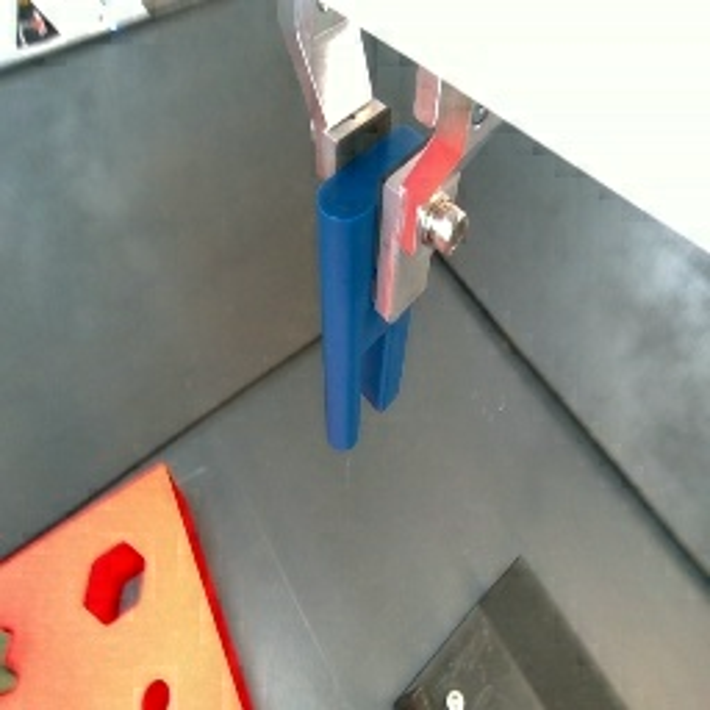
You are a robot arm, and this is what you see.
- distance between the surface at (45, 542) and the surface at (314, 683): 18.1 cm
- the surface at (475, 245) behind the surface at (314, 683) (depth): 13.6 cm
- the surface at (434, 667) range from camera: 28.2 cm
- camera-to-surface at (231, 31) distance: 32.3 cm
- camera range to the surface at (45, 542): 26.3 cm
